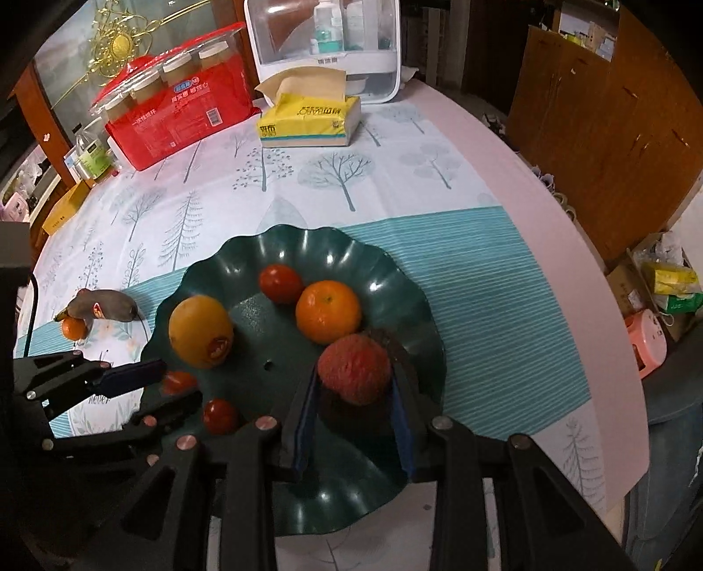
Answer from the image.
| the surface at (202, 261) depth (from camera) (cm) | 21.5 |
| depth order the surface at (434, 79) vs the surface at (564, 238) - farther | surface at (434, 79) |
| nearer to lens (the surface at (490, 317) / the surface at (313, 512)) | surface at (313, 512) |
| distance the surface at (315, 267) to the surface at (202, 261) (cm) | 10.5 |
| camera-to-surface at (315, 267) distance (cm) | 22.0 |
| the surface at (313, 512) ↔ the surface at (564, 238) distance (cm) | 36.3 |
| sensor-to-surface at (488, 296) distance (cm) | 21.3 |
